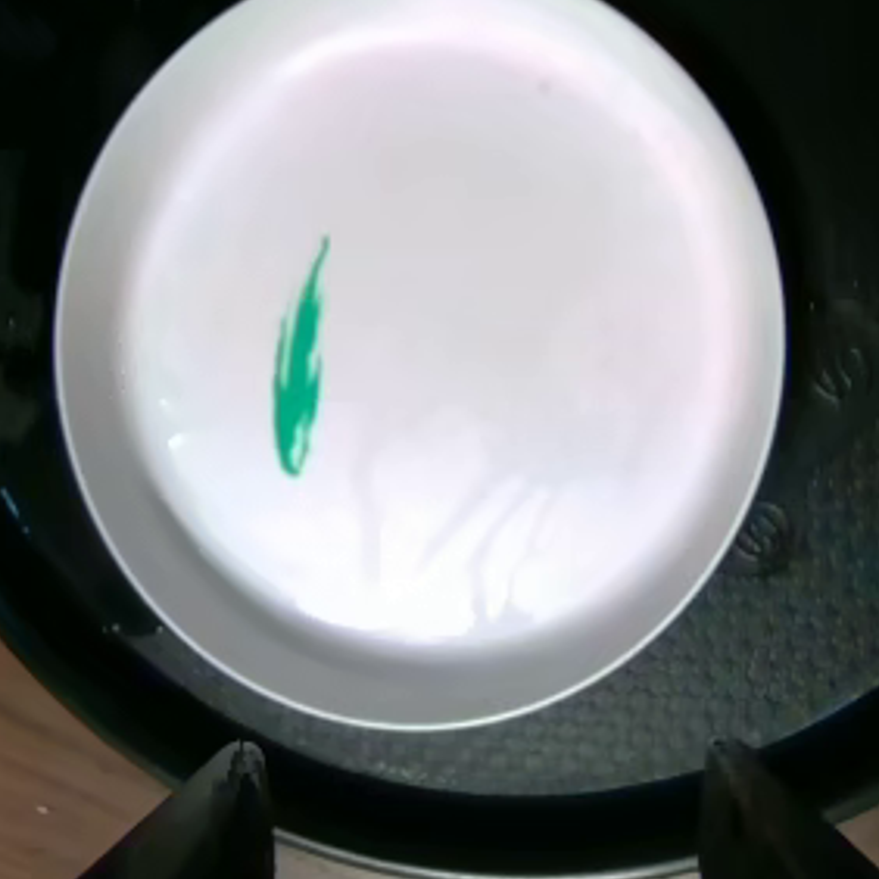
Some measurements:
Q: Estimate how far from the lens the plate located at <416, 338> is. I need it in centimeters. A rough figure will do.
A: Depth: 26 centimeters.
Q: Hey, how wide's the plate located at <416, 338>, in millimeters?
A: About 185 millimeters, judging by the image.
